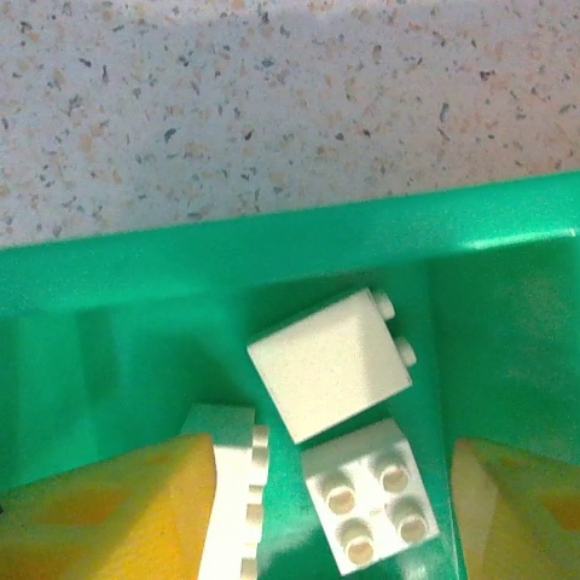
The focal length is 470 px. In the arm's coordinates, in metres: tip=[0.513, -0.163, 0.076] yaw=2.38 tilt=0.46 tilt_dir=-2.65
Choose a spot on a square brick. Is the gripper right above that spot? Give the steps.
Square brick: pixel (326, 378)
Spot straight below the gripper: (310, 402)
Gap right in the picture ≈ 0.004 m
Gap up in the picture ≈ 0.007 m
Picture right, in the arm's axes = (cos(yaw), sin(yaw)) = (cos(2.38), sin(2.38)) = (-0.724, 0.690)
Picture up, in the arm's axes = (-sin(yaw), cos(yaw)) = (-0.690, -0.724)
Move = gap right × picture right + gap up × picture up = 0.004 × (-0.724, 0.690) + 0.007 × (-0.690, -0.724) = (-0.008, -0.002) m
Goal = tip + move = (0.513, -0.163) + (-0.008, -0.002) = (0.505, -0.165) m
Length of the move = √((-0.008)² + (-0.002)²) = 0.008 m
Lined up (within 0.02 m)? 0.008 < 0.02, so yes
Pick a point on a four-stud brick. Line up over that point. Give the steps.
Four-stud brick: pixel (370, 500)
Spot straight below the gripper: (310, 402)
Gap right in the picture ≈ 0.017 m
Gap up in the picture ≈ -0.028 m
Picture right, in the arm's axes = (cos(yaw), sin(yaw)) = (cos(2.38), sin(2.38)) = (-0.724, 0.690)
Picture up, in the arm's axes = (-sin(yaw), cos(yaw)) = (-0.690, -0.724)
Move = gap right × picture right + gap up × picture up = 0.017 × (-0.724, 0.690) + (-0.028) × (-0.690, -0.724) = (0.007, 0.032) m
Goal = tip + move = (0.513, -0.163) + (0.007, 0.032) = (0.520, -0.131) m
Length of the move = √(0.007² + 0.032²) = 0.033 m
Lined up before moving (within 0.02 m)? 0.033 ≥ 0.02, so no
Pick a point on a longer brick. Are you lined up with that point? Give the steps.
Longer brick: pixel (231, 496)
Spot straight below the gripper: (310, 402)
Gap right in the picture ≈ -0.022 m
Gap up in the picture ≈ -0.018 m
Picture right, in the arm's axes = (cos(yaw), sin(yaw)) = (cos(2.38), sin(2.38)) = (-0.724, 0.690)
Picture up, in the arm's axes = (-sin(yaw), cos(yaw)) = (-0.690, -0.724)
Move = gap right × picture right + gap up × picture up = -0.022 × (-0.724, 0.690) + (-0.018) × (-0.690, -0.724) = (0.028, -0.002) m
Goal = tip + move = (0.513, -0.163) + (0.028, -0.002) = (0.541, -0.165) m
Length of the move = √(0.028² + (-0.002)²) = 0.028 m
Lined up (within 0.02 m)? 0.028 ≥ 0.02, so no
